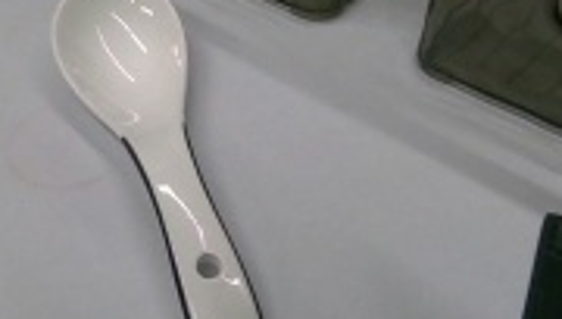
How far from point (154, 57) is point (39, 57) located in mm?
45

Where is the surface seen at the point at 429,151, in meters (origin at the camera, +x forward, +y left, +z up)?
(0.207, -0.040, 0.002)

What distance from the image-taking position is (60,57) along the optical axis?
205 mm

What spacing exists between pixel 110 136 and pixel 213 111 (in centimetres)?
3.3

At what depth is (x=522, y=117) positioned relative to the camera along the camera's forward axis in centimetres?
21.8

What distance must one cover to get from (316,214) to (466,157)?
47mm

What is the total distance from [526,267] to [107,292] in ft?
0.337

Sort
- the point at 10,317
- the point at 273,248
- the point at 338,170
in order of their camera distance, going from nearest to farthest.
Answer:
the point at 10,317 < the point at 273,248 < the point at 338,170

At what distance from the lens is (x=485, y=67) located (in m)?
0.218

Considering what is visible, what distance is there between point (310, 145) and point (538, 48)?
0.066m

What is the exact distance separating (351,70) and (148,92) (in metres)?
0.066

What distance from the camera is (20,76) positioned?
8.72 inches

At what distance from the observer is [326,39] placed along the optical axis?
241 millimetres

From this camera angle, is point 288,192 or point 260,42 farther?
point 260,42

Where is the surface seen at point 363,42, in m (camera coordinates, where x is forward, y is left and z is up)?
(0.241, -0.026, 0.039)

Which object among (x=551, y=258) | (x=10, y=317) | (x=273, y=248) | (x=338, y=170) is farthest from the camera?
(x=338, y=170)

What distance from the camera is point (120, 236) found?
17.8 centimetres

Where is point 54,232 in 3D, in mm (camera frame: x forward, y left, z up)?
(178, 62, -20)

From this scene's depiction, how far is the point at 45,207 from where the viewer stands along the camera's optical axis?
0.601 feet

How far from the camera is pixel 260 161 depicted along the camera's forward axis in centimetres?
20.1

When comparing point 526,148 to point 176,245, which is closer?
point 176,245

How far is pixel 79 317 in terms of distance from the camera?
0.161 m

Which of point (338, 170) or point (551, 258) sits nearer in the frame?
point (551, 258)
